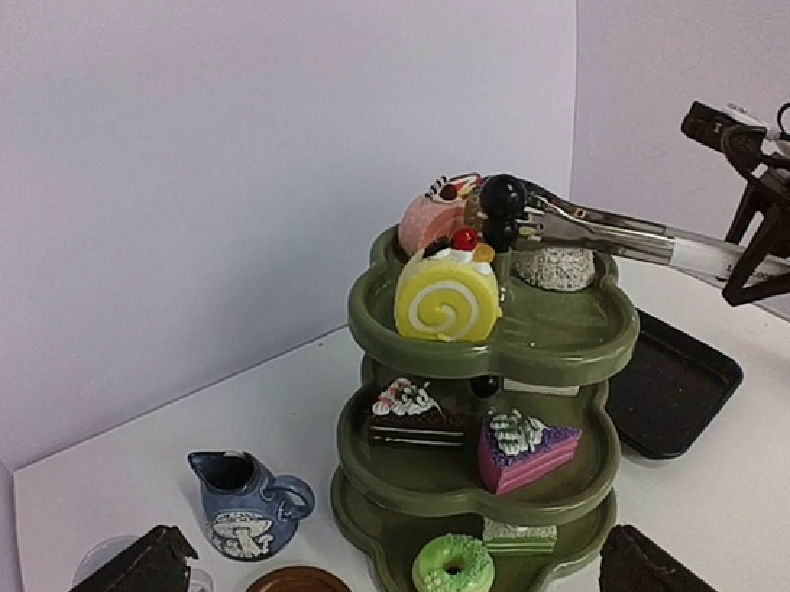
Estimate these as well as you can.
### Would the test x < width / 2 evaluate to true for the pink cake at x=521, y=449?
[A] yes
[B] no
B

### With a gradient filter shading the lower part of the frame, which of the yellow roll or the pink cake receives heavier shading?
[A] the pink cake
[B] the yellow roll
A

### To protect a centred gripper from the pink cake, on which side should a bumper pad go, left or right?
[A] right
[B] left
A

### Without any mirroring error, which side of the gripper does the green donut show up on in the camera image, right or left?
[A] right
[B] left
A

